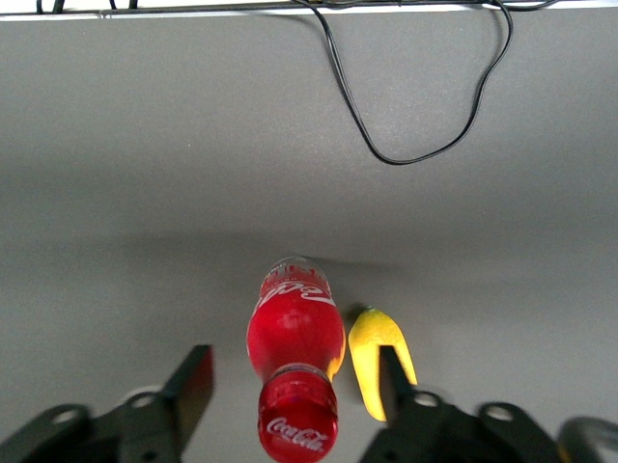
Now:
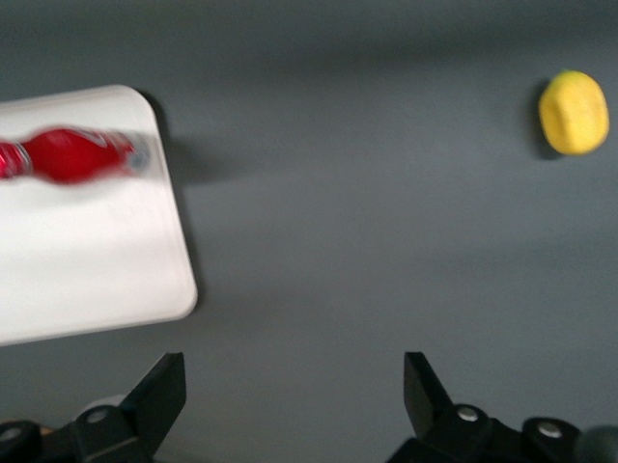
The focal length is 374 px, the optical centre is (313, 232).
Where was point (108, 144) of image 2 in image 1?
out of view
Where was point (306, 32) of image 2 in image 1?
[29, 229]
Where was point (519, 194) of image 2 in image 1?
hidden
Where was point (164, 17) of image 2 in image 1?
out of view
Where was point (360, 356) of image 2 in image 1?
out of view
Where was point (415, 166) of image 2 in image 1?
hidden
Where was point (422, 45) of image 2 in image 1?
[190, 254]
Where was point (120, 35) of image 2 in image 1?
out of view
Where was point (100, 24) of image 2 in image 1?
out of view
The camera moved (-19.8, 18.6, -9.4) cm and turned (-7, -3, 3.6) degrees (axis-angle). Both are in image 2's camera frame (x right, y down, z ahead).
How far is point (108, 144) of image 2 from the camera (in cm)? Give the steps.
Match in image 1: out of view, so can't triangulate
Depth by eye ≈ 33.8 cm
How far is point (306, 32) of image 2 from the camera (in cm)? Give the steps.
Match in image 1: (29, 229)
Lens distortion: small
Corrected for the turn = (29, 229) rotated by (7, 3, -3.6) degrees = (56, 201)
Shift in x = 56 − 306 = -250 px
Pixels from centre = 56 − 313 = -257 px
Depth = (focal length × move right − pixels from centre × move ahead) / shift = (374 × (-19.8) − (-257) × (-9.4)) / (-250) = (-7405.2 − 2415.8) / (-250) = -9821 / (-250) = 39.3 cm
